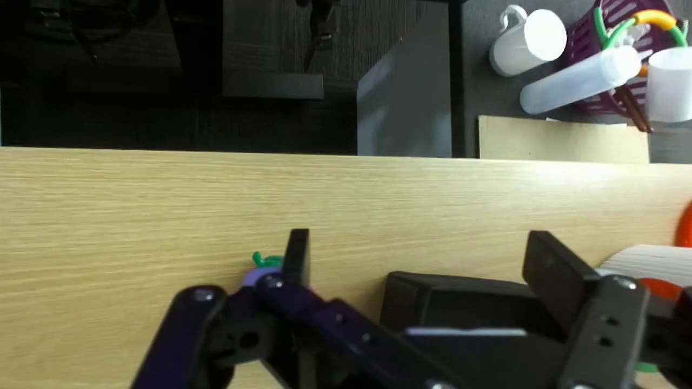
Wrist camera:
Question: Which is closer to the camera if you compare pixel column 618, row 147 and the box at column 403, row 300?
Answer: box at column 403, row 300

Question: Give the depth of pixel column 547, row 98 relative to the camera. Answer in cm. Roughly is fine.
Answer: 61

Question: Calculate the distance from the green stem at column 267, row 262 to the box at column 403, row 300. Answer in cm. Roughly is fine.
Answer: 10

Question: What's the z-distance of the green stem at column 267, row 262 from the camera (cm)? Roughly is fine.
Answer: 28

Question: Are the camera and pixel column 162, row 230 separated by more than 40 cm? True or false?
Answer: false

